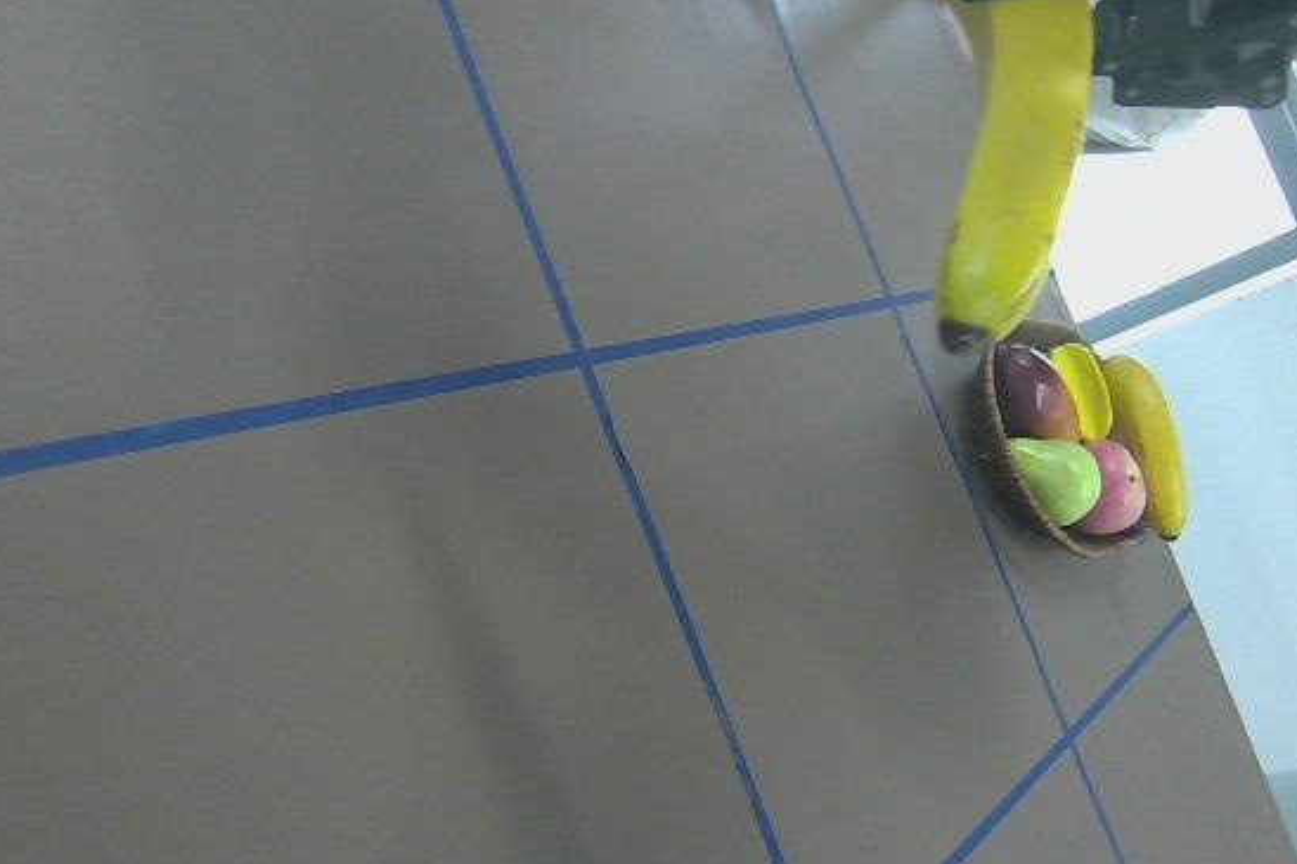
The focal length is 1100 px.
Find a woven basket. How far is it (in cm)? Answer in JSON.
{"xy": [990, 443], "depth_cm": 93.1}
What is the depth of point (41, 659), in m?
0.403
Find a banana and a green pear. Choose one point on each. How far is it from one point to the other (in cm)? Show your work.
Banana: at (1144, 415), depth ≈ 100.5 cm
Green pear: at (1059, 472), depth ≈ 92.7 cm
Offset across the image ≈ 12.4 cm
Depth offset = 100.5 - 92.7 = 7.8 cm
Distance = √(offset across the image² + depth offset²) = √(12.4² + 7.8²) = 14.6 cm
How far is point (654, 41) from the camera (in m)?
0.806
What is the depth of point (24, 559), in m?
0.408
